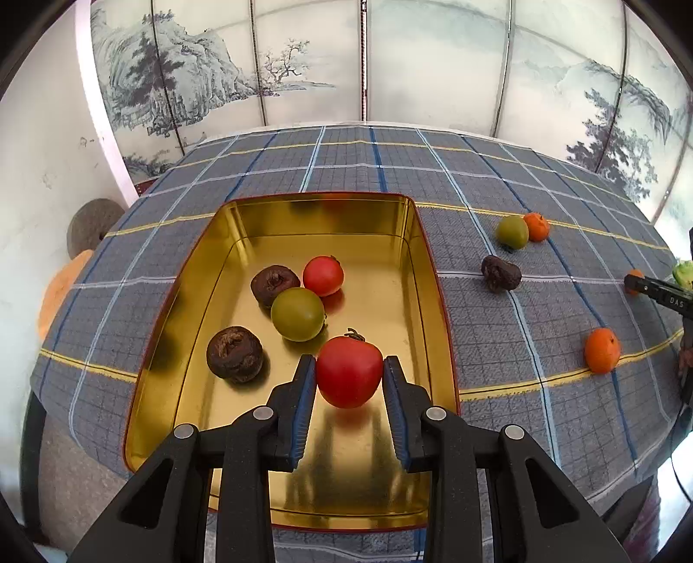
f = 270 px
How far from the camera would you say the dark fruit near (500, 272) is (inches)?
It's roughly 7.6 in from the lens.
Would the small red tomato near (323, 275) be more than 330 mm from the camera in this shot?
no
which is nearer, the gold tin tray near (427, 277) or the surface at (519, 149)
The gold tin tray near (427, 277), it seems.
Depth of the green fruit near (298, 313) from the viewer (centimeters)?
16.7 cm, roughly.
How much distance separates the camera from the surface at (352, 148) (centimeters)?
Depth: 41.5 cm.
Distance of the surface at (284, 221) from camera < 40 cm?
yes
